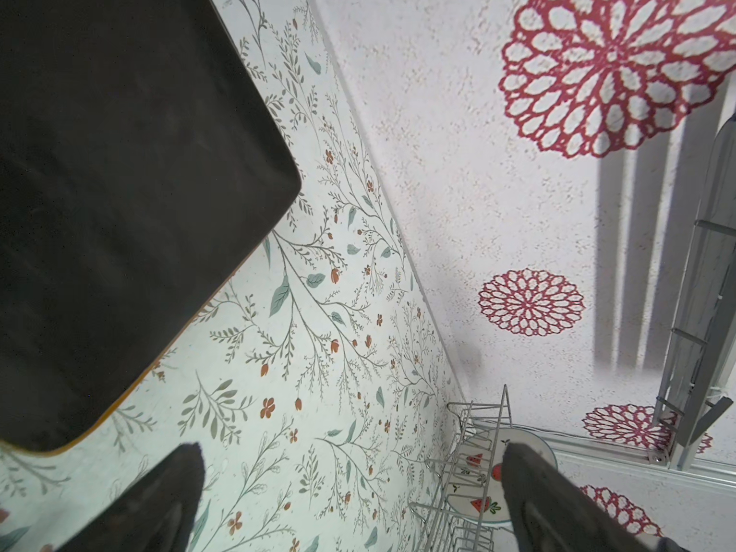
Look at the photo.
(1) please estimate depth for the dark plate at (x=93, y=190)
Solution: 0.138 metres.
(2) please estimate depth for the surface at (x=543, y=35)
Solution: 0.350 metres.
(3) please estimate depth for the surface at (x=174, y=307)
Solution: 0.158 metres.
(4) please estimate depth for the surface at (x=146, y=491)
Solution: 0.071 metres.
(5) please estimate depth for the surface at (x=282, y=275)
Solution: 0.298 metres.
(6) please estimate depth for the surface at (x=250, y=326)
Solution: 0.264 metres.
